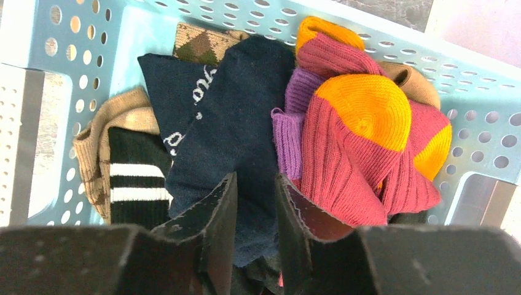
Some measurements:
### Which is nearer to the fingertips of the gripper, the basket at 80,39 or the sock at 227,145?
I'd say the sock.

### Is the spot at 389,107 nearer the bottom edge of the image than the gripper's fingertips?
No.

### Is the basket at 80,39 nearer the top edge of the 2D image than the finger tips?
Yes.

